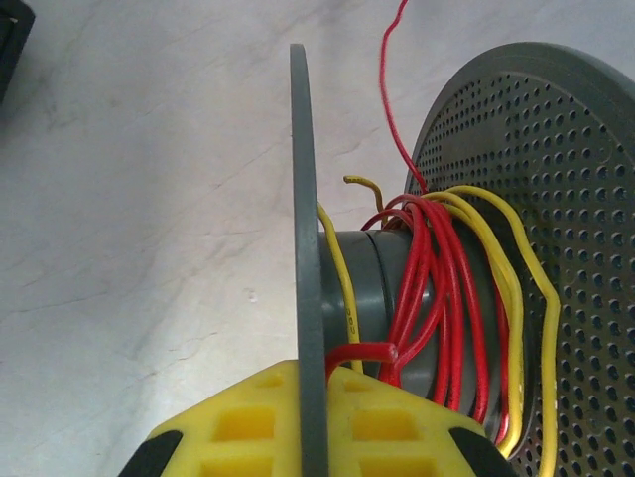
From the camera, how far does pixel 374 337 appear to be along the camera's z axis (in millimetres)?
117

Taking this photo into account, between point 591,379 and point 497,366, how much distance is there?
2.6 cm

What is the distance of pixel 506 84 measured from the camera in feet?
0.395

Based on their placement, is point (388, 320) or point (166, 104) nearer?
point (388, 320)

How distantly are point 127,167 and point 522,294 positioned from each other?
0.931 ft

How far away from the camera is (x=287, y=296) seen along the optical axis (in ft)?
1.017

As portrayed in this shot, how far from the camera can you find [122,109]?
0.304 meters

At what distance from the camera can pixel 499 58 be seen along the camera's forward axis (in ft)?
0.398

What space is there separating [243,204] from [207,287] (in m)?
0.072

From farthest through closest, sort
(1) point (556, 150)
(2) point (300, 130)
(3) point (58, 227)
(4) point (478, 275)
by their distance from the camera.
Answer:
(3) point (58, 227) > (4) point (478, 275) > (1) point (556, 150) > (2) point (300, 130)

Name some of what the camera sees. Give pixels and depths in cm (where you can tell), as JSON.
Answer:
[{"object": "cables", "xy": [437, 289]}, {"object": "perforated flange", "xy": [567, 219], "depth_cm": 10.0}]

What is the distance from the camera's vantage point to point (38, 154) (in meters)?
0.284

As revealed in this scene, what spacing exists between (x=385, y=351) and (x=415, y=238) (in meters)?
0.056

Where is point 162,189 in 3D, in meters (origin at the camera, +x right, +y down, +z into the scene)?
(-0.116, -0.039, 0.301)

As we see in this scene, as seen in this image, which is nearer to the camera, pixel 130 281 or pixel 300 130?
pixel 300 130

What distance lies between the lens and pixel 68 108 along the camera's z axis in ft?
0.968

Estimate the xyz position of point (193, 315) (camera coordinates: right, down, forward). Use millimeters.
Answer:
(-88, 57, 291)

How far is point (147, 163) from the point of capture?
0.991ft
